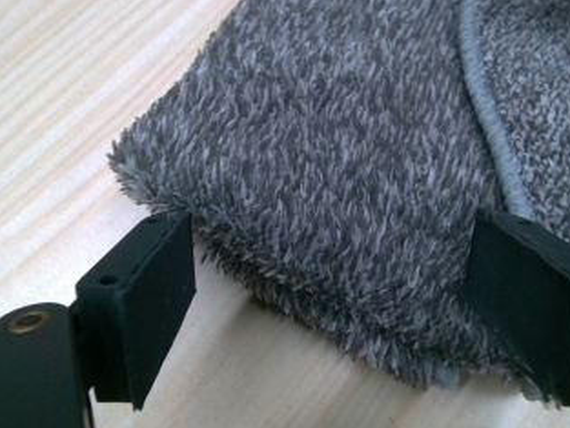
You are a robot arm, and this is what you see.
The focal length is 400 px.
For point (132, 277) versus point (175, 372), the deeper object is point (175, 372).
The 3D distance between point (541, 308) and point (208, 403) comes to 90 mm.
Measured from the camera, the farther of point (208, 403) and point (268, 244) is point (208, 403).
The camera is separated from point (541, 308) by 69 mm.
In this image, the depth of point (203, 286) is roughly 123 mm.
The distance from the camera to point (317, 192) is 110 mm.
The direct distance between point (175, 372) and point (203, 286) works out to 26 mm.
